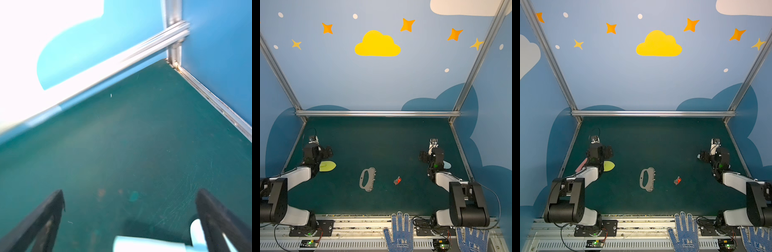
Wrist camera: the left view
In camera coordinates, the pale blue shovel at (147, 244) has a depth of 216 millimeters.
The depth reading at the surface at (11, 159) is 436 millimeters.
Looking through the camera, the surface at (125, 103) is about 404 millimeters away.
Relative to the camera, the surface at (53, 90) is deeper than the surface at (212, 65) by 61 millimeters.
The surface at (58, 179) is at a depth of 349 millimeters.
